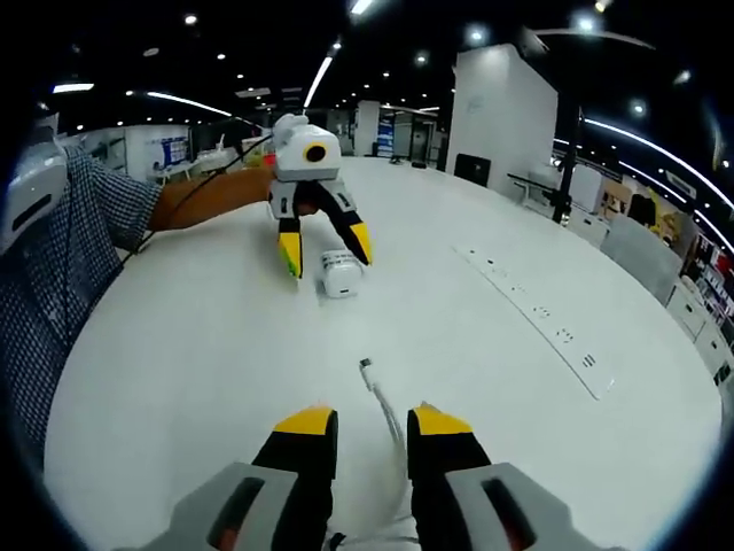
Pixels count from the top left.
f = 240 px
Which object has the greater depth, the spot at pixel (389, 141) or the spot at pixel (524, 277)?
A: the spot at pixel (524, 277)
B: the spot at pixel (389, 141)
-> B
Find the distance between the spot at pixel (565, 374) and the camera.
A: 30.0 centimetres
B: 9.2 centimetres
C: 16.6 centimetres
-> C
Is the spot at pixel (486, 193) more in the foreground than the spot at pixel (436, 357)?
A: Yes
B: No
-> B
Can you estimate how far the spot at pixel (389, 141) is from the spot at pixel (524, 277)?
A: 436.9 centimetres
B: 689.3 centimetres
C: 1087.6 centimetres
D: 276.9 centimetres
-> B
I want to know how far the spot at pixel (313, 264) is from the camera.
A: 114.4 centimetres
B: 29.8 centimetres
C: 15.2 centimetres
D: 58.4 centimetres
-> B
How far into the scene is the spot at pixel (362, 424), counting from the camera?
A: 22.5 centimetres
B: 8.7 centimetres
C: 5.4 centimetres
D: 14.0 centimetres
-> D
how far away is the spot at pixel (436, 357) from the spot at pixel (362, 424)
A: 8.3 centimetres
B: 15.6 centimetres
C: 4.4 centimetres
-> A
